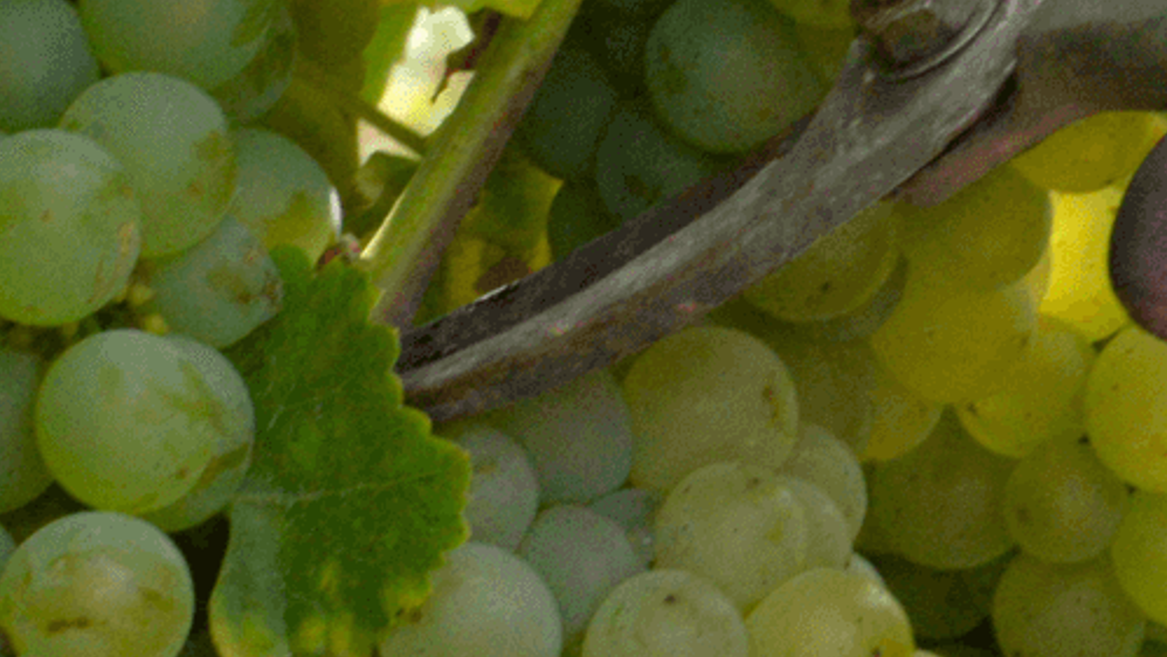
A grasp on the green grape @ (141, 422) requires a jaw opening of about 1.7 centimeters.
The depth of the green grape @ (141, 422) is 26.3 centimeters.
